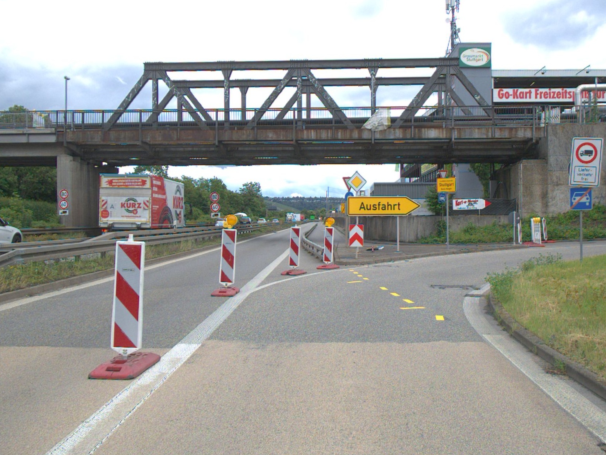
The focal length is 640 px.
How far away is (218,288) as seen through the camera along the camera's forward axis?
554 inches

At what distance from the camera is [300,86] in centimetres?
4308

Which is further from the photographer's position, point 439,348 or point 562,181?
point 562,181

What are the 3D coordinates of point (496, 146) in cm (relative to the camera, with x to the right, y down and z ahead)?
(1347, -539, 4354)

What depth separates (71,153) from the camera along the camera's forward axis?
4423 cm

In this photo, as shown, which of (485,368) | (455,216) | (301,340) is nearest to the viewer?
(485,368)

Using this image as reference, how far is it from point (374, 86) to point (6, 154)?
82.2 feet

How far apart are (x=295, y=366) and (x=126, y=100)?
40.8 meters

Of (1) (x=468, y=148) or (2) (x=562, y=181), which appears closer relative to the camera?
(2) (x=562, y=181)

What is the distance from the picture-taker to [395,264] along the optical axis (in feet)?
72.3

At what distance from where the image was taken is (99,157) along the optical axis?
44751 millimetres

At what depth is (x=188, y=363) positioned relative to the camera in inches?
274

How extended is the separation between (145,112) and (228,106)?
5780 millimetres

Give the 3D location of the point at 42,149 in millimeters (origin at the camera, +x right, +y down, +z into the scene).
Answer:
(-17429, -5021, 43578)

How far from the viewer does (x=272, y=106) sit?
43.3 metres

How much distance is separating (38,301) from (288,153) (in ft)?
106

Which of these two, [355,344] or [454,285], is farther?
[454,285]

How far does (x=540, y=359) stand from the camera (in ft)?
23.0

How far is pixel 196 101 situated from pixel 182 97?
18.0 feet

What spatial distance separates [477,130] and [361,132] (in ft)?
23.7

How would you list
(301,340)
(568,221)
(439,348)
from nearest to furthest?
(439,348) < (301,340) < (568,221)

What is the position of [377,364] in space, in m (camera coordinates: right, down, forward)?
(0.81, 1.41, 6.83)

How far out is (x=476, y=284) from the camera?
51.4 ft
